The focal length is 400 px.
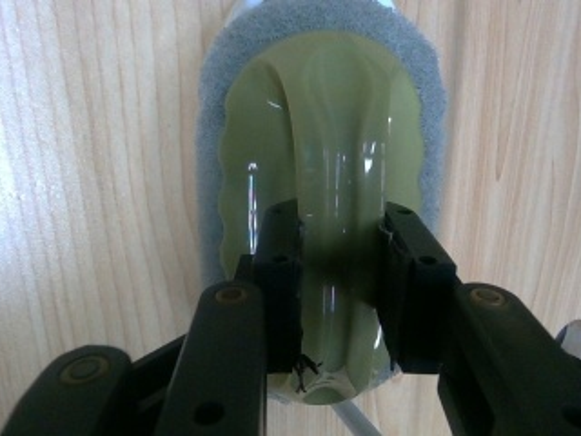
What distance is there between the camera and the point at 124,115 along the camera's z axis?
139mm

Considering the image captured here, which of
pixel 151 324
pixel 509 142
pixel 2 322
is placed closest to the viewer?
pixel 2 322

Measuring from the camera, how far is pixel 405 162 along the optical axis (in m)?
0.112

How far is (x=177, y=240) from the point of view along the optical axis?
0.157 metres

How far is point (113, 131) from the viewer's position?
0.455 ft

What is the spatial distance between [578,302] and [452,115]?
0.199 m

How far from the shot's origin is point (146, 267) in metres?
0.155

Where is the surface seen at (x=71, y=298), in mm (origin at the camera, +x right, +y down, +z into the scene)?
(-81, 30, 147)

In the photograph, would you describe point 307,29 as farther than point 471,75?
No

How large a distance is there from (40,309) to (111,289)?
0.079ft

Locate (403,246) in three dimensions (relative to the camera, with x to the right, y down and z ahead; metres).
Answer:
(0.024, 0.006, 0.082)

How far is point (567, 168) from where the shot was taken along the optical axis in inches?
9.59

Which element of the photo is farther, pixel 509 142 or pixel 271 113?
pixel 509 142

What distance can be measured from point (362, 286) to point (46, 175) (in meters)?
0.112

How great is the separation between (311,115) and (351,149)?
12 mm

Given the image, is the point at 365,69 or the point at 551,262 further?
the point at 551,262

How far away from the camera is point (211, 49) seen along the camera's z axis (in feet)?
0.392

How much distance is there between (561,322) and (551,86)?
175 millimetres

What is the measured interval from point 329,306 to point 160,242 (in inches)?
3.39

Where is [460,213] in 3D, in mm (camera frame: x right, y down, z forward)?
(94, -3, 216)

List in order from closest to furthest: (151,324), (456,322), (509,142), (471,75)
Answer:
(456,322) < (151,324) < (471,75) < (509,142)

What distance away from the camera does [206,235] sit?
154 mm

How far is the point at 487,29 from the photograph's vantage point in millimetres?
192
